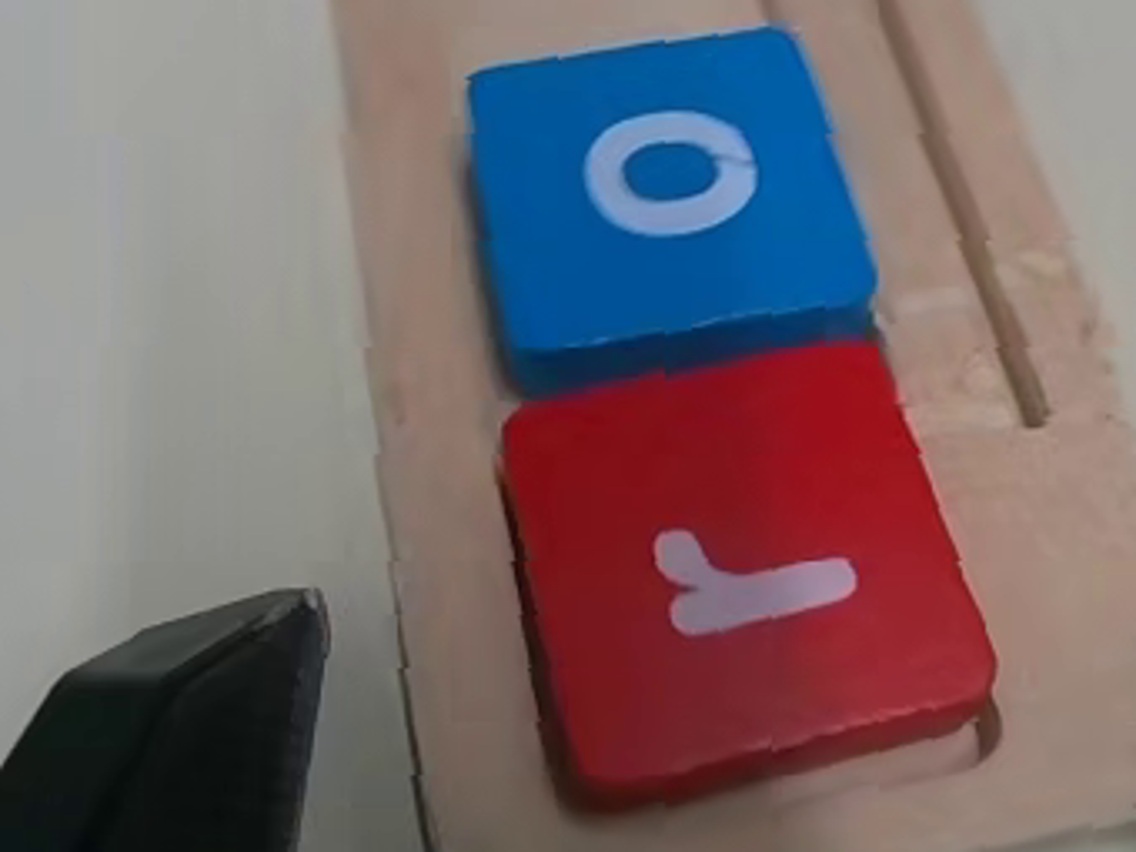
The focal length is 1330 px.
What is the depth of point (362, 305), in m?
0.116
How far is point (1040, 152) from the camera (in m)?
0.121
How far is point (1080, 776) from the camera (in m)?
0.097
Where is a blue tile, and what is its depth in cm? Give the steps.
Position in the image: (669, 215)
Opposite edges: (487, 236), (839, 171)
Span in the image = √((839 − 487)² + (236 − 171)²) = 358 px
True span ≈ 2.7 cm
Depth = focal length × true span / span in the image = 1330 × 2.7 / 358 = 10.0 cm
